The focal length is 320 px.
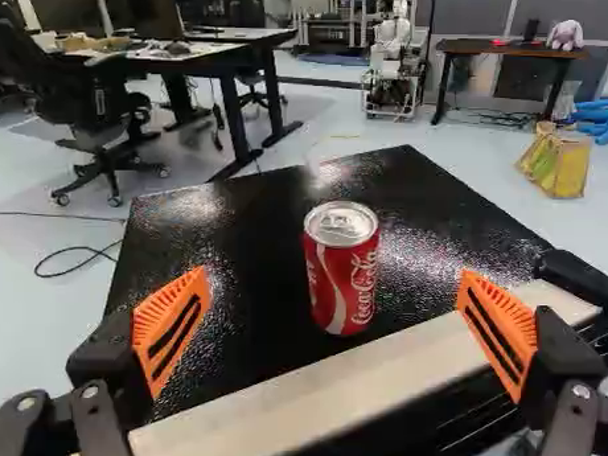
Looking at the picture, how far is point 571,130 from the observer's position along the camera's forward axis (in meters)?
2.393

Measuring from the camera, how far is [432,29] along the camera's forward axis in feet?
9.244

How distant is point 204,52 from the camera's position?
1.671 meters

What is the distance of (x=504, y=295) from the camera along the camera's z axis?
145 millimetres

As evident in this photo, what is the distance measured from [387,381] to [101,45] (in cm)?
237.2

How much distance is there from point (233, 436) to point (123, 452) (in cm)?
15.0

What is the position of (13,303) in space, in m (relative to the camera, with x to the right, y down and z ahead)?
(-1.193, 0.308, 1.409)

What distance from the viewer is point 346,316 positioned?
0.258 metres

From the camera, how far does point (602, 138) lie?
2.239 metres

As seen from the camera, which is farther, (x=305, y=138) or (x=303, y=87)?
(x=303, y=87)

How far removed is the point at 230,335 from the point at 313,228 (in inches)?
5.08

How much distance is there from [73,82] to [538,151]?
263.5 centimetres

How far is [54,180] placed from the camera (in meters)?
2.292

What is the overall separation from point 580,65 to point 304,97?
2.688 metres

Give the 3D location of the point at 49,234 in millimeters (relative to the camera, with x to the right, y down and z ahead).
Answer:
(-1341, 31, 1785)

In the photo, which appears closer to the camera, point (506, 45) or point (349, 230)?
point (349, 230)

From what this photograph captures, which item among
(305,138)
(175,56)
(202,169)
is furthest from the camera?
(305,138)

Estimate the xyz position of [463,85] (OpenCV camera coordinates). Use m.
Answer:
(1.594, -1.430, 2.950)

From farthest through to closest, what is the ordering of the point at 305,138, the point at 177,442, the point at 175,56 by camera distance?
1. the point at 305,138
2. the point at 175,56
3. the point at 177,442

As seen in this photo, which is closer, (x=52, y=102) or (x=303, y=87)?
(x=52, y=102)

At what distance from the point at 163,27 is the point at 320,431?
2.298 m

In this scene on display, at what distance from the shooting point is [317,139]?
2637 mm

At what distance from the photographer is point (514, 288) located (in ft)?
0.962
